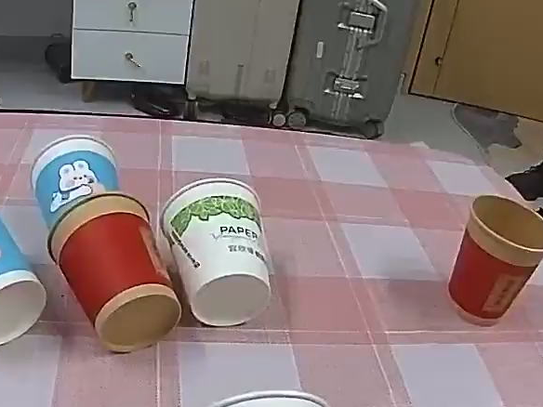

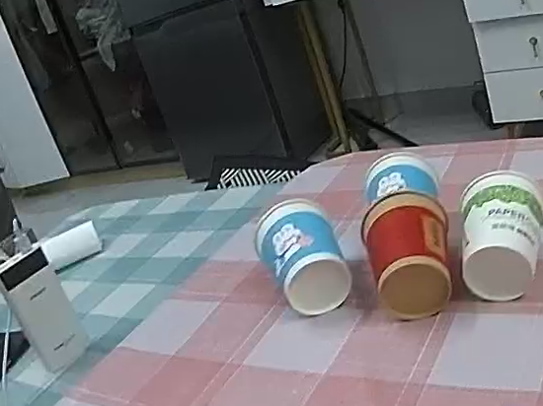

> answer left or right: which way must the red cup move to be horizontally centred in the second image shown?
left
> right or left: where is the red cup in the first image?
left
